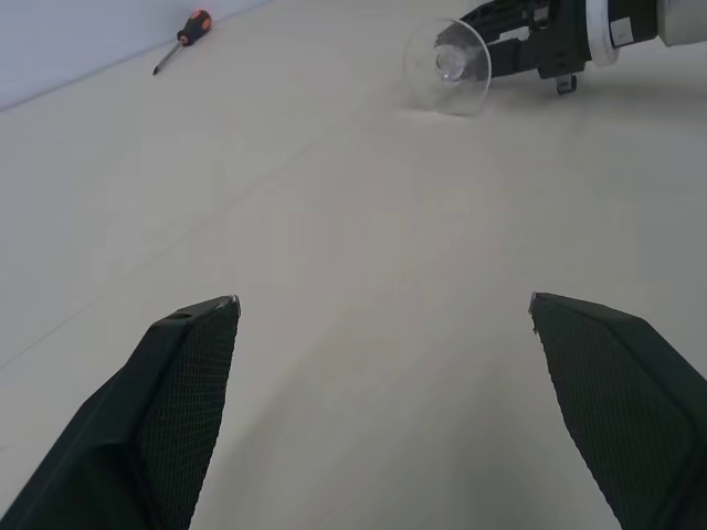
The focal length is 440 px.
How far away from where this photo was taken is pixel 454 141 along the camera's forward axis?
0.311m

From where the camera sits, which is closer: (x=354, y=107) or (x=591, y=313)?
(x=591, y=313)

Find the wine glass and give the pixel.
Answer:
(447, 69)

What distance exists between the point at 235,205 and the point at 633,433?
0.264m

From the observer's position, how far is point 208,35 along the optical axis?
603 mm

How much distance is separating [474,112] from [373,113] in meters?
0.081

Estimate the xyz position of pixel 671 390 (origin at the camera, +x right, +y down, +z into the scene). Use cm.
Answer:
(4.5, 1.7, 6.1)

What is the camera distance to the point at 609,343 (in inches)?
2.88

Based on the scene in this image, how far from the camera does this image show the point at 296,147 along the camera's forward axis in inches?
13.38

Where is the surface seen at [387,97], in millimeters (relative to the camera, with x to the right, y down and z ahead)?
(30, -147, 377)

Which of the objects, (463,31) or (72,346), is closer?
(72,346)

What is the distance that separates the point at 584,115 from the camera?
1.006 feet

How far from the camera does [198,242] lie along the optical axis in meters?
0.268

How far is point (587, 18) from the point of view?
0.268m

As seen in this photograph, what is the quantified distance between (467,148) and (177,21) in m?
0.521

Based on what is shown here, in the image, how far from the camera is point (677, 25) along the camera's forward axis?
0.255m

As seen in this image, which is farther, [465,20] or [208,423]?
[465,20]

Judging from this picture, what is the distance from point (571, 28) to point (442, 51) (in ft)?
0.298
